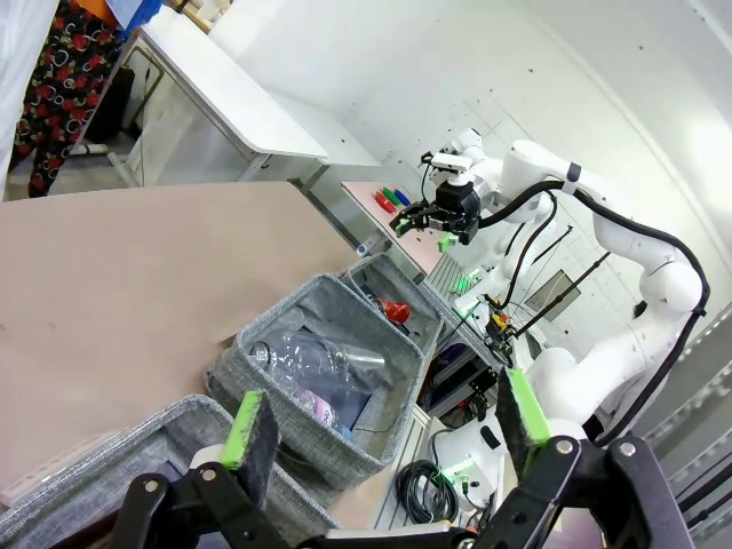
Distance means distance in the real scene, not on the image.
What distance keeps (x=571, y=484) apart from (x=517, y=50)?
3490 millimetres

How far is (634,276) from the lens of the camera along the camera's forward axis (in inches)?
113.96

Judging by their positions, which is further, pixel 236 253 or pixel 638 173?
pixel 638 173

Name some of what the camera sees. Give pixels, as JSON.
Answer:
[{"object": "red can", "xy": [395, 310]}]

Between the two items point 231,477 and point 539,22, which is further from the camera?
point 539,22

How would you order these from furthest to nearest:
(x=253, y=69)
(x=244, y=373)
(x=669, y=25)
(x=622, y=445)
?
(x=669, y=25) → (x=253, y=69) → (x=244, y=373) → (x=622, y=445)

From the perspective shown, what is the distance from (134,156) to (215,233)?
1.713 m

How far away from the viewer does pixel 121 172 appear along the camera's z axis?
191.3 centimetres

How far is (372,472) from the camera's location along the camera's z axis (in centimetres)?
41.5

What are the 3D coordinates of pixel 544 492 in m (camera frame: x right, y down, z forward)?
(0.040, 0.048, 0.079)

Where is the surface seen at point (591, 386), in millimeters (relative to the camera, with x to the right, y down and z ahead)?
(427, 199, 694)

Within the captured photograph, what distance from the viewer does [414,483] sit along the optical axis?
30.52 inches

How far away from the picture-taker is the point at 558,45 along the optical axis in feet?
8.775

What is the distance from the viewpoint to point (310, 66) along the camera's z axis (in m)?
2.248

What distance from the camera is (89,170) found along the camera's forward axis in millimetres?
1735

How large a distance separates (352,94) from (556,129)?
1636 millimetres

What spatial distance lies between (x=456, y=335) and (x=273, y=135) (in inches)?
48.74

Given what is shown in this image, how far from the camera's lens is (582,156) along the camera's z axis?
2.883 metres
